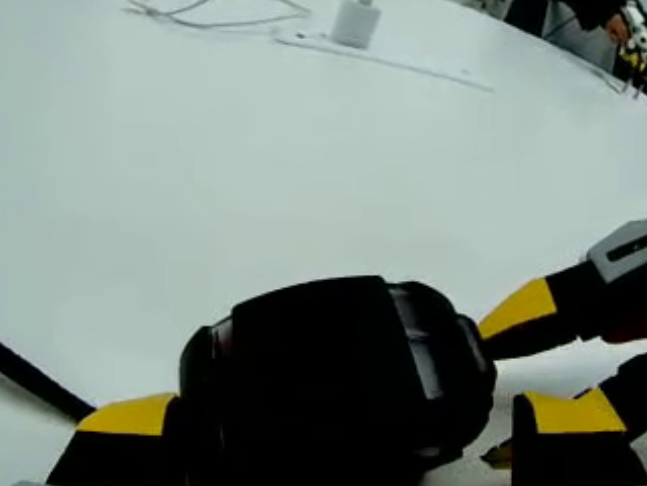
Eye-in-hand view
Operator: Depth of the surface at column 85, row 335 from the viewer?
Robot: 15.3 cm
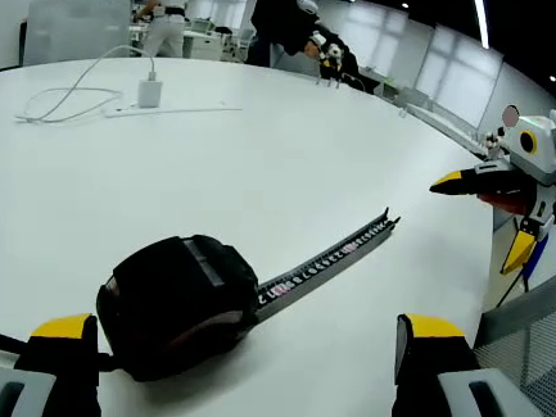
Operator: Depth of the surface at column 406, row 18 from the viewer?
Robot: 419.7 cm
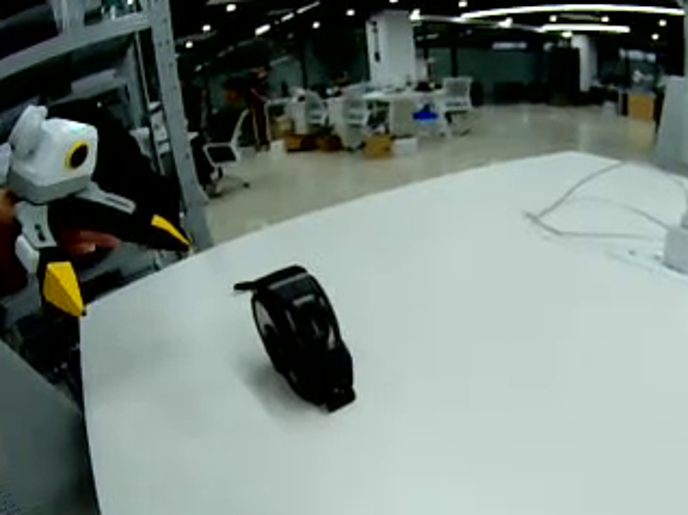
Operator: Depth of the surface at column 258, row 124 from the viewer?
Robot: 532.1 cm
